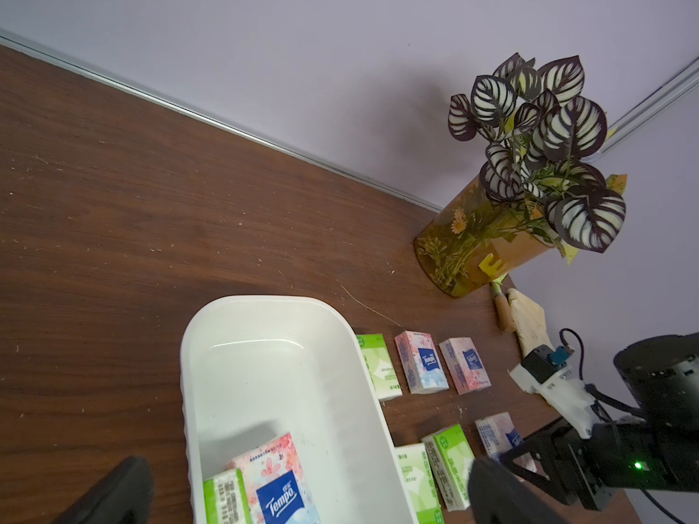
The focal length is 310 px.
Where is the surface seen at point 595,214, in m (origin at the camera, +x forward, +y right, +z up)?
(0.368, 0.260, 0.046)

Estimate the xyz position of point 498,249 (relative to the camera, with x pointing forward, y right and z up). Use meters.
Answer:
(0.499, 0.221, 0.016)

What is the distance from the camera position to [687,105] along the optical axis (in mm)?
668

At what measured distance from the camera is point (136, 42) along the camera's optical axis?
0.366 m

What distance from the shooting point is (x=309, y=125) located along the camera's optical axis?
51.4 centimetres

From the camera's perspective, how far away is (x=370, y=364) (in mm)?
344

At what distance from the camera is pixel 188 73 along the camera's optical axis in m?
0.407

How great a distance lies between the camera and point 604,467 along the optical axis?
317 millimetres

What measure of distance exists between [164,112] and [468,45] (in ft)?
1.435

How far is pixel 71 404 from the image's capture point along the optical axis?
0.640 feet

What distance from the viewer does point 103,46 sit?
35.9cm

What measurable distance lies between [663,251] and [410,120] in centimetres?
52.6

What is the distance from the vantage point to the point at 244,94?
0.448m

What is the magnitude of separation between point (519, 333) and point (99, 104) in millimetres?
748

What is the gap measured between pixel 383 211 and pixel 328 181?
0.395ft

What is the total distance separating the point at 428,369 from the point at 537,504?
1.093 ft

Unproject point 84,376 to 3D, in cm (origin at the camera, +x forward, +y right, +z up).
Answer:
(20.7, -19.8, -8.0)

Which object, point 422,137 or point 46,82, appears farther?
point 422,137

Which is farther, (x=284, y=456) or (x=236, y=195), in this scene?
(x=236, y=195)

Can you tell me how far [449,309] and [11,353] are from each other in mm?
543

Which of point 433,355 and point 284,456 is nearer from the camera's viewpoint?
point 284,456

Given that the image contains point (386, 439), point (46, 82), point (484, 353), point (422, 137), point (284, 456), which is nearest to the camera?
point (284, 456)

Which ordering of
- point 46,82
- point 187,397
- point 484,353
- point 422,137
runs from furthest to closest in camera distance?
point 422,137 → point 484,353 → point 46,82 → point 187,397
